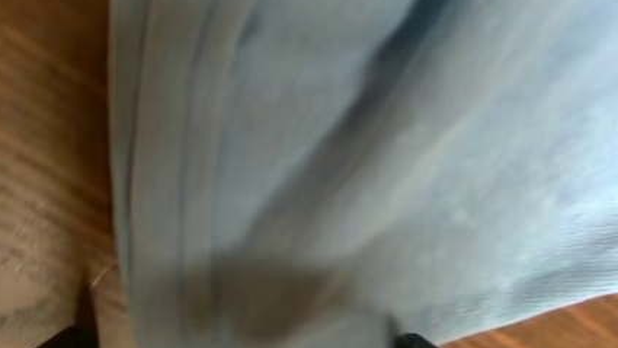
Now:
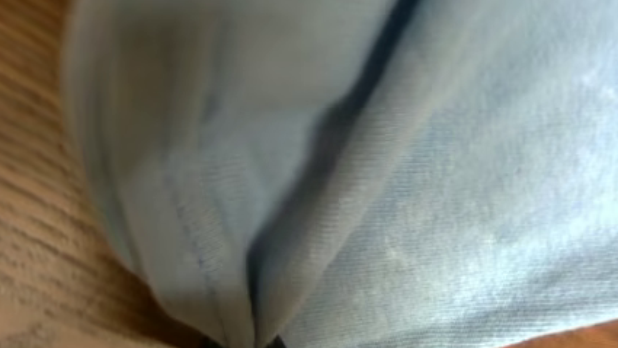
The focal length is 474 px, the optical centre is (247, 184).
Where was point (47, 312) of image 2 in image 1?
[55, 287]
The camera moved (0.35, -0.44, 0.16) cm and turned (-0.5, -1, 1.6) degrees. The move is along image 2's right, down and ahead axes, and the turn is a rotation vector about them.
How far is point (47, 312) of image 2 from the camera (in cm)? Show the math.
Same point in image 1: (55, 287)
Lens distortion: small
Corrected for the turn = (55, 287) rotated by (0.5, 1, -1.6) degrees = (68, 287)
Shift in y = 287 - 312 = -25 px
Pixels from centre = 287 - 184 = 103 px
Depth = (focal length * move down - pixels from centre * move ahead) / shift = (474 * (-0.44) - 103 * 0.16) / (-25) = (-208.56 - 16.48) / (-25) = -225.04 / (-25) = 9.0 cm
